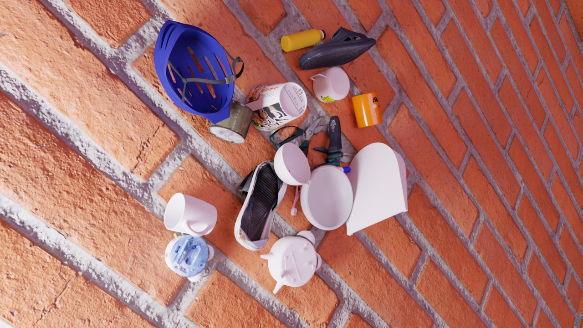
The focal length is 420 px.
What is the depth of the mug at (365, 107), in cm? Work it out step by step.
Edges: (364, 93), (370, 125)
Real span across the line of sight ≈ 10.1 cm
Span in the image = √((370 - 364)² + (125 - 93)²) = 33 px
Distance from the camera = focal length × real span / span in the image = 420 × 10.1 / 33 = 128.5 cm
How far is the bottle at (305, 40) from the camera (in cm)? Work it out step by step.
Edges: (280, 45), (325, 33)
Real span across the line of sight ≈ 12.9 cm
Span in the image = √((325 - 280)² + (45 - 33)²) = 47 px
Distance from the camera = focal length × real span / span in the image = 420 × 12.9 / 47 = 115.3 cm
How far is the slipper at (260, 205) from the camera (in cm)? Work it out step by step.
Edges: (272, 161), (242, 245)
Real span across the line of sight ≈ 21.9 cm
Span in the image = √((272 - 242)² + (245 - 161)²) = 89 px
Distance from the camera = focal length × real span / span in the image = 420 × 21.9 / 89 = 103.3 cm
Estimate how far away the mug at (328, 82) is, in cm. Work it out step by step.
Edges: (313, 90), (349, 79)
Real span across the line of sight ≈ 10.7 cm
Span in the image = √((349 - 313)² + (90 - 79)²) = 38 px
Distance from the camera = focal length × real span / span in the image = 420 × 10.7 / 38 = 118.3 cm
